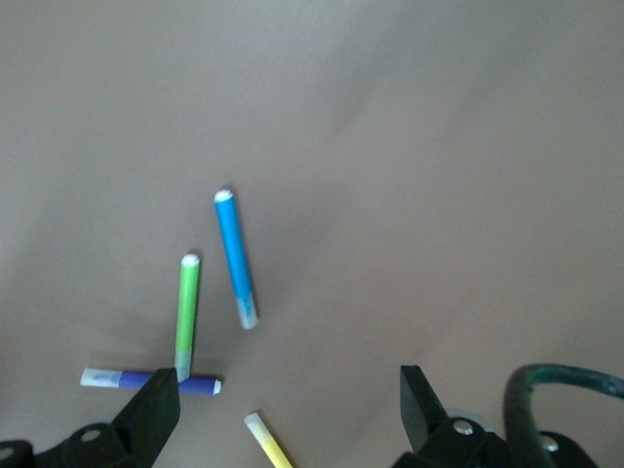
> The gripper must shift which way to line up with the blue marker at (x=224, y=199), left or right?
left
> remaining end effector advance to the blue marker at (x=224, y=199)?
16 centimeters
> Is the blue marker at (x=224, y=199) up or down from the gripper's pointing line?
up
